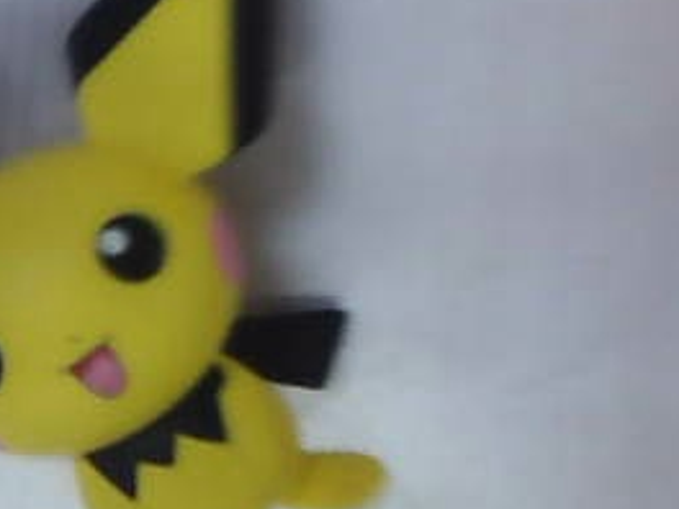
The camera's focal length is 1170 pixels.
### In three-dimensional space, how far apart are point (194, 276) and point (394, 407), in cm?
Best guess: 4.7 centimetres.

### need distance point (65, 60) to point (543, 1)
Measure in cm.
It's about 5.8 centimetres.

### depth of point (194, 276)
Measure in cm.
The depth is 11.1 centimetres.

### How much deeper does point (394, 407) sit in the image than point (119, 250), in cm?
Looks like 4.2 centimetres.

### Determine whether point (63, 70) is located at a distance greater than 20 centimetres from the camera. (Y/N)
N.

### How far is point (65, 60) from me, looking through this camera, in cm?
Roughly 12.8 centimetres from the viewpoint.

